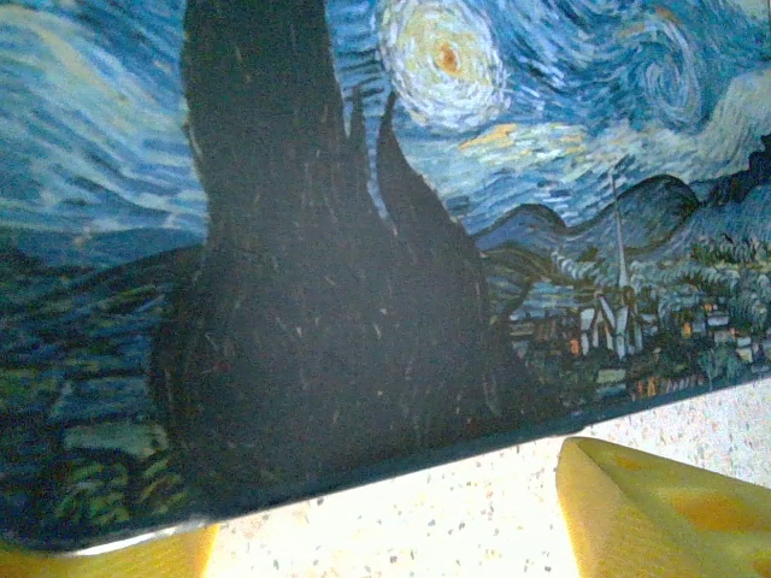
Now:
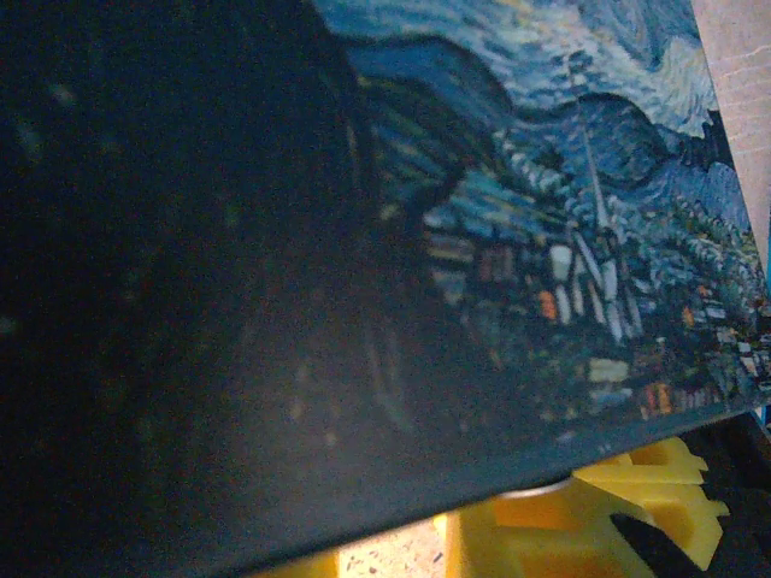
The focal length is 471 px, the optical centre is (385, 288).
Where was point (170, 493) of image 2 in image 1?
on the gripper
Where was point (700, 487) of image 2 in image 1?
out of view
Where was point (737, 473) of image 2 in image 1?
out of view
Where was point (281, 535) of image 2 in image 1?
on the gripper
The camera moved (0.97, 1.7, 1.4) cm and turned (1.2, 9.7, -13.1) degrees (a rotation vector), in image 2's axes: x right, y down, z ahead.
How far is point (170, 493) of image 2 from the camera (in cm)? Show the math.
In image 1: it moves with the camera, so can't triangulate
Depth by eye ≈ 3.8 cm
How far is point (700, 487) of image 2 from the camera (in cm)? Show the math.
In image 1: out of view, so can't triangulate
Depth by eye ≈ 11.4 cm
